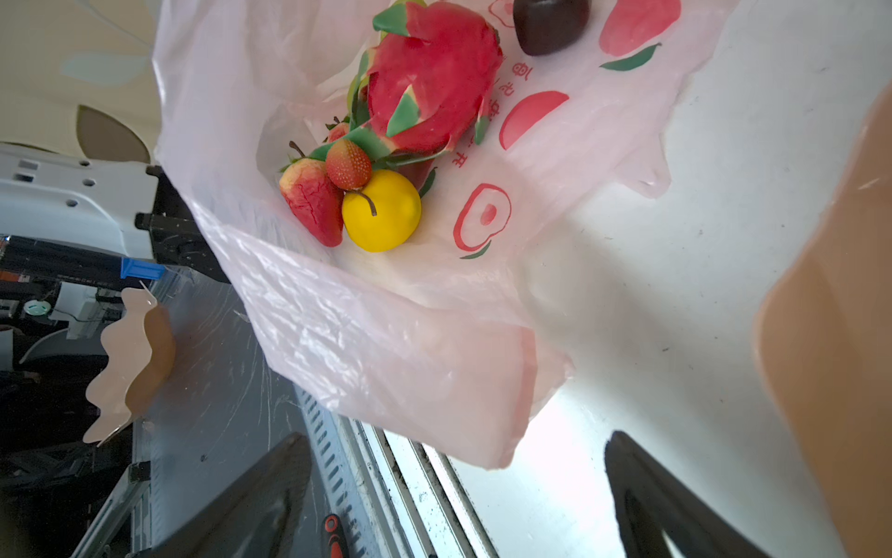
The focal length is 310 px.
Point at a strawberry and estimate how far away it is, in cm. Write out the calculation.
Pixel: (348, 163)
Opposite edges: (332, 181), (363, 150)
Size in pixels = √((363 − 332)² + (181 − 150)²) = 44 px
True size ≈ 3.4 cm
Depth = focal length × true size ÷ size in pixels = 310 × 3.4 ÷ 44 = 24.0 cm
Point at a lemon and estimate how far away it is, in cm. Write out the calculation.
Pixel: (382, 210)
Opposite edges: (350, 236), (414, 187)
Size in pixels = √((414 − 350)² + (236 − 187)²) = 81 px
True size ≈ 6.9 cm
Depth = focal length × true size ÷ size in pixels = 310 × 6.9 ÷ 81 = 26.4 cm
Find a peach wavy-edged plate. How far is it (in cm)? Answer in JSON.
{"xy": [137, 340], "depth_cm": 53.6}
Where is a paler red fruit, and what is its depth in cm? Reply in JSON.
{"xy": [314, 198], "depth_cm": 25.8}
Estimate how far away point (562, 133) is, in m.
0.24
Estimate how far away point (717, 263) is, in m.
0.17
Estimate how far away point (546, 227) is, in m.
0.23
